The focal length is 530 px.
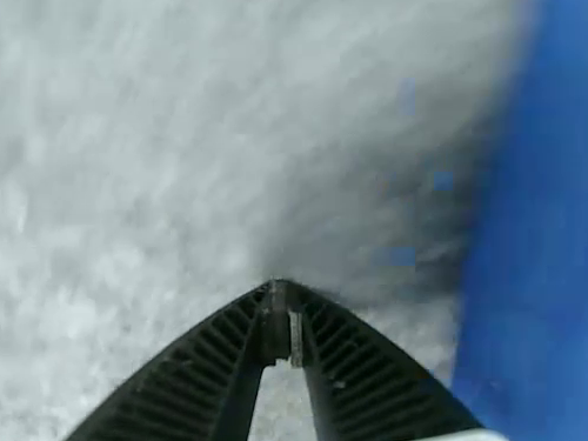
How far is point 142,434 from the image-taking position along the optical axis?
0.278 ft

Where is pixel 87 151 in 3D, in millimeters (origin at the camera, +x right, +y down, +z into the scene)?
(-40, -14, 105)

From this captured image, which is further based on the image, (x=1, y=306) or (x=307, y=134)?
(x=1, y=306)

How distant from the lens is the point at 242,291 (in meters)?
0.122

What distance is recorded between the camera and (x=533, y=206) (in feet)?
0.353

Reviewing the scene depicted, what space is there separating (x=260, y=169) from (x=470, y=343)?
6.9 centimetres

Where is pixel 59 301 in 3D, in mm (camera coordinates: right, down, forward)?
(-54, 19, 127)

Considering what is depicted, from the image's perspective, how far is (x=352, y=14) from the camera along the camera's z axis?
90mm

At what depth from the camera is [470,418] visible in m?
0.085

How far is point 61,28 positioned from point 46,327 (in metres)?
0.074

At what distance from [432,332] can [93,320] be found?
0.082m

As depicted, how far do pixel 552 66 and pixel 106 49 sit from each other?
0.257ft

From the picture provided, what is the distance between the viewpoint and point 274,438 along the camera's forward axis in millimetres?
150

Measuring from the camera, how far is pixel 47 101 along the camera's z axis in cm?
10.0

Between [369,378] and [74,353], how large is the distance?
7.9cm

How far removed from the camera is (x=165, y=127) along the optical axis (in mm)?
102

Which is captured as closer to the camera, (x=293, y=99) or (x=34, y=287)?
(x=293, y=99)

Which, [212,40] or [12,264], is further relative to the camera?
[12,264]

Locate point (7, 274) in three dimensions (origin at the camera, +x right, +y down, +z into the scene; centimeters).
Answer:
(-6.4, 1.2, 12.3)

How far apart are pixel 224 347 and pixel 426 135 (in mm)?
57

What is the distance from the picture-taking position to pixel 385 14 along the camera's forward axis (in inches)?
3.53
